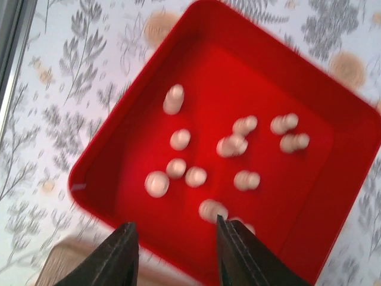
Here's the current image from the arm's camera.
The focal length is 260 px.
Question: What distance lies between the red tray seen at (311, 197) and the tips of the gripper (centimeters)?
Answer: 18.5

